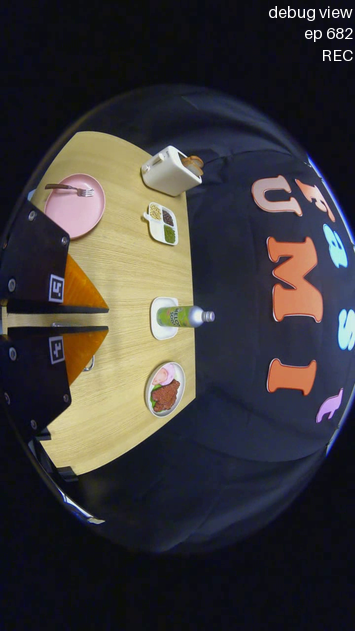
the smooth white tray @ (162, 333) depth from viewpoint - 54 cm
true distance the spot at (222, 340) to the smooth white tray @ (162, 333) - 34 cm
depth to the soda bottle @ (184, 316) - 44 cm
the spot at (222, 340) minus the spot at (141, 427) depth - 25 cm
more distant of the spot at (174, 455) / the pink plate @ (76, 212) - the spot at (174, 455)
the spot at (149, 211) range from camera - 46 cm
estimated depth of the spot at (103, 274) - 36 cm
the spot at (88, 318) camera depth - 33 cm
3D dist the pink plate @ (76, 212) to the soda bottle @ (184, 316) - 44 cm
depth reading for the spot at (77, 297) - 9 cm
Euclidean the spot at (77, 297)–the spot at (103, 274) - 31 cm
